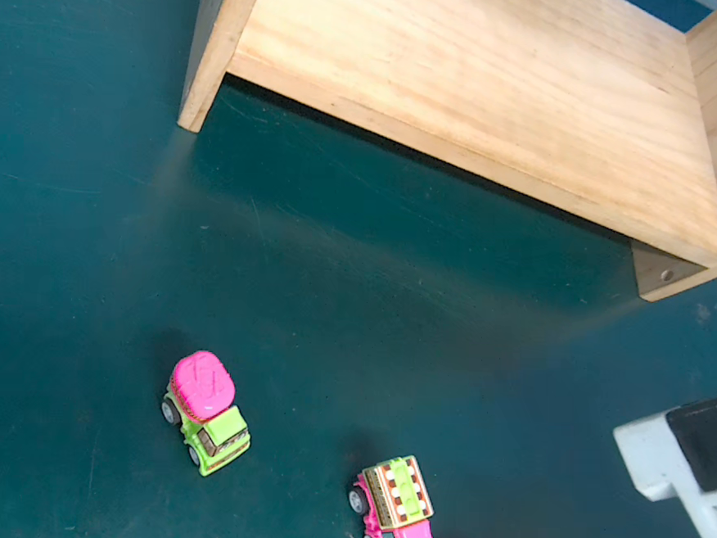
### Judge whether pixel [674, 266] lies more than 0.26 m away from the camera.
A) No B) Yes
B) Yes

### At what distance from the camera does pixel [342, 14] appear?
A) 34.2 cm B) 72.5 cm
A) 34.2 cm

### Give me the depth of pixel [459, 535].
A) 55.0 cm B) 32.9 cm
B) 32.9 cm

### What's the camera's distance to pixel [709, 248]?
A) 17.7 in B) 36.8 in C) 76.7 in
A) 17.7 in

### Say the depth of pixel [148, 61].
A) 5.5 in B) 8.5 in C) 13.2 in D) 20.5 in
C) 13.2 in

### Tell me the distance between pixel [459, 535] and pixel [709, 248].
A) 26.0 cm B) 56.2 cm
A) 26.0 cm

